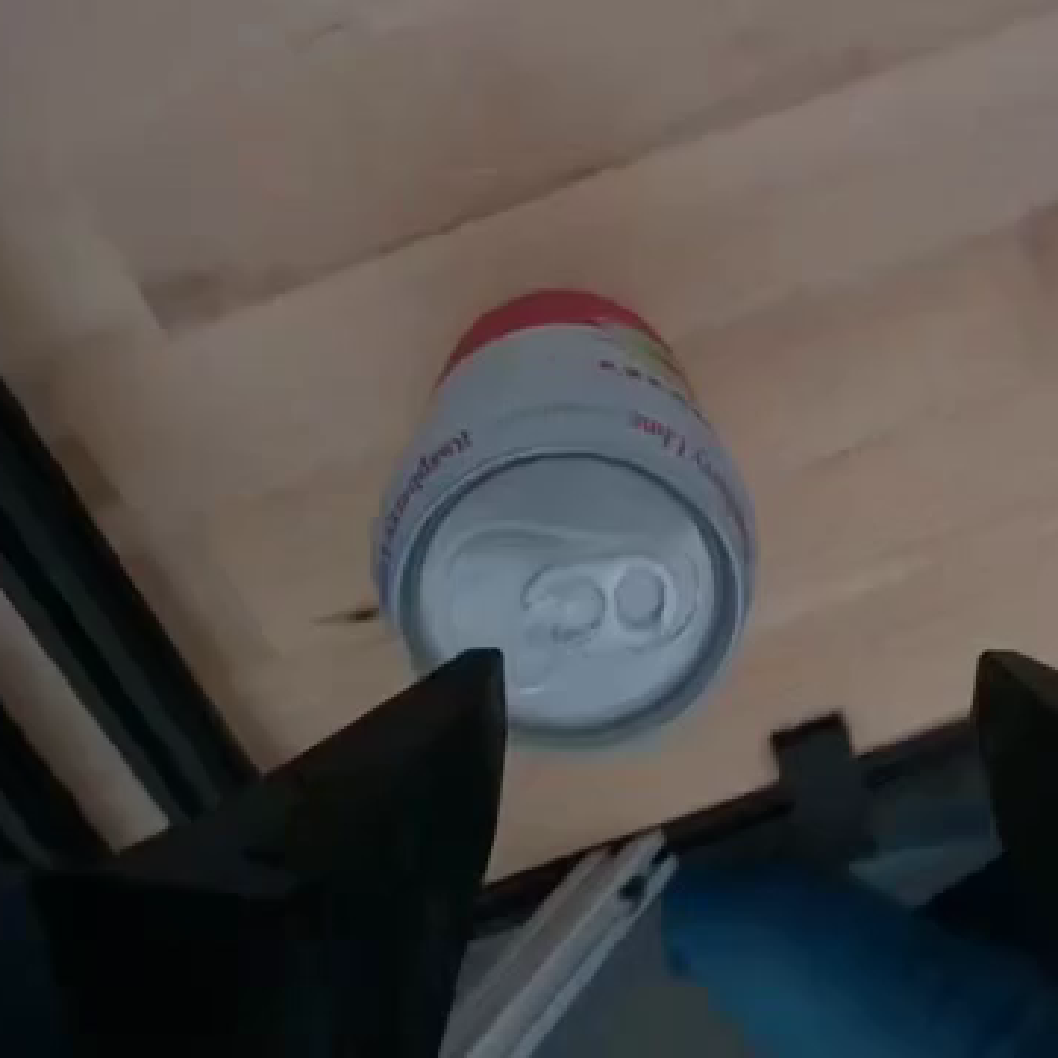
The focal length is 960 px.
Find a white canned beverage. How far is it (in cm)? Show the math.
Position in the image: (565, 542)
Endpoints: (412, 444), (749, 605)
Size in the image = √((749 − 412)² + (605 − 444)²) = 373 px
Actual size ≈ 5.8 cm
Distance from the camera = focal length × actual size / size in the image = 960 × 5.8 / 373 = 14.9 cm
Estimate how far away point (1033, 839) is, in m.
0.093
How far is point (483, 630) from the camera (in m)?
0.140
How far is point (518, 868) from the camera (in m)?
0.315
